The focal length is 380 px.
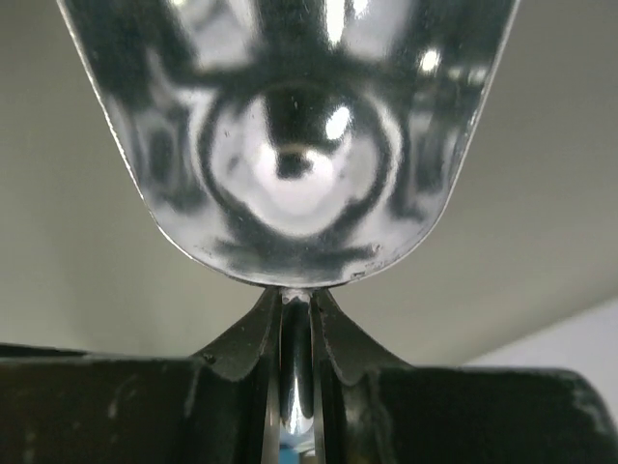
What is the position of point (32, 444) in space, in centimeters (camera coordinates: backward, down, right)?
(-2.9, 1.6, -2.2)

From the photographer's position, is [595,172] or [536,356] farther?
[536,356]

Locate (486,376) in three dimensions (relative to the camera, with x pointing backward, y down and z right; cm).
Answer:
(-3.4, 1.3, 1.6)

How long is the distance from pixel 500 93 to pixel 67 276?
0.736ft

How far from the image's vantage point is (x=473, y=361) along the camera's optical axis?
36.6 cm

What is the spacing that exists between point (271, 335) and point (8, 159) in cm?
12.1

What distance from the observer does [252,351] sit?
0.081 meters

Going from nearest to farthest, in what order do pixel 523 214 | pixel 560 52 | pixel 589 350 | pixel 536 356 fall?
pixel 560 52, pixel 523 214, pixel 589 350, pixel 536 356

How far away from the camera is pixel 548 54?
10.7cm

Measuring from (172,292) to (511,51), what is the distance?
203mm

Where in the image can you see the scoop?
(290, 145)

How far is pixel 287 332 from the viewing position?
0.358 feet

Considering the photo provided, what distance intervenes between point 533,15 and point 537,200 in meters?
0.086

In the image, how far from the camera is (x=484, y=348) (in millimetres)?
334

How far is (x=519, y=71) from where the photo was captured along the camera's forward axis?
111 mm

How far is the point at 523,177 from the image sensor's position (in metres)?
0.149

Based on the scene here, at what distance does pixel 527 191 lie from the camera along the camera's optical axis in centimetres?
15.6

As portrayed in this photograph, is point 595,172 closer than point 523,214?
Yes
